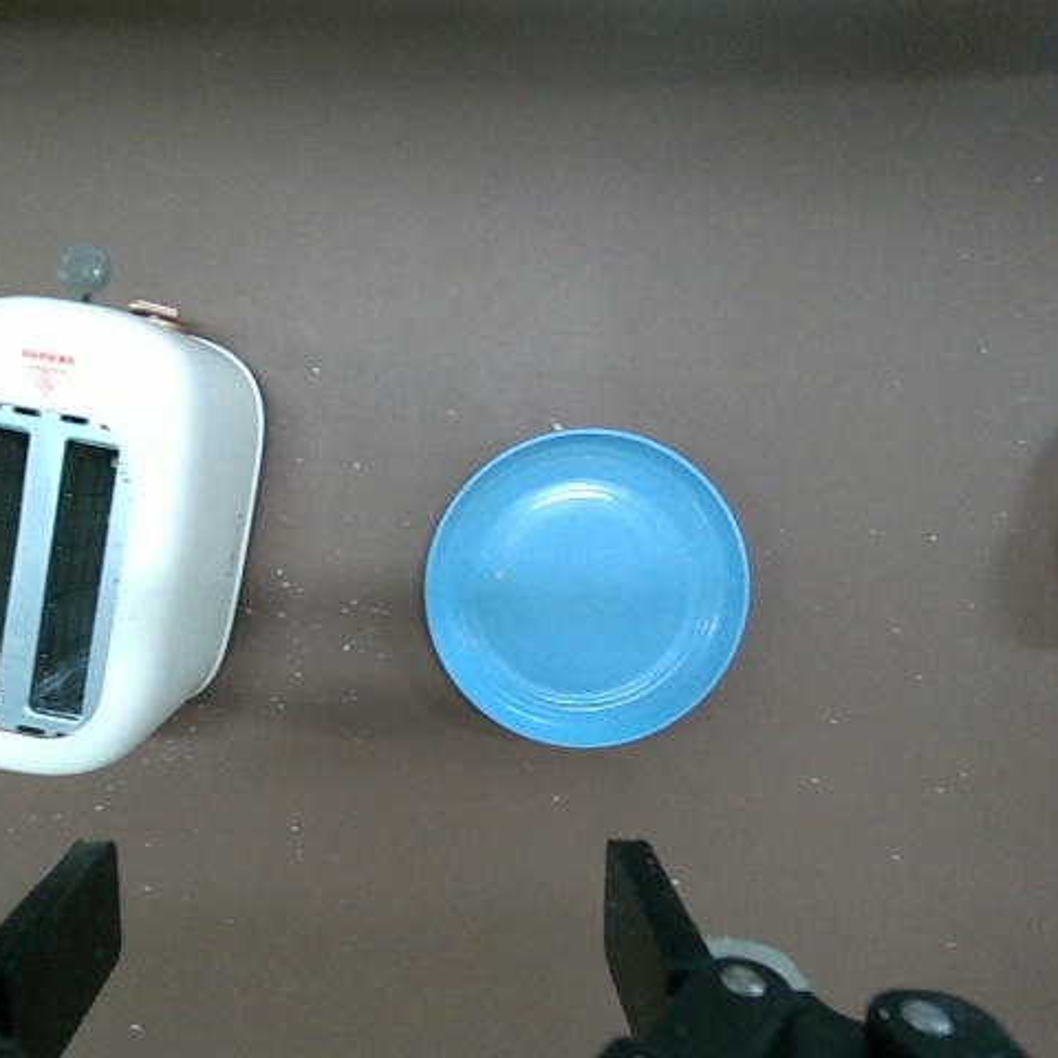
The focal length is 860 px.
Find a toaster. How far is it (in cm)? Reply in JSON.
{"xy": [65, 538], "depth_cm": 40.2}
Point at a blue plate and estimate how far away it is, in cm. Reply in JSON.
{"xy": [589, 560], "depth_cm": 53.8}
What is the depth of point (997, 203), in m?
0.522
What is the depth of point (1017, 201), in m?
0.522
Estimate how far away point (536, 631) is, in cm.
54.3
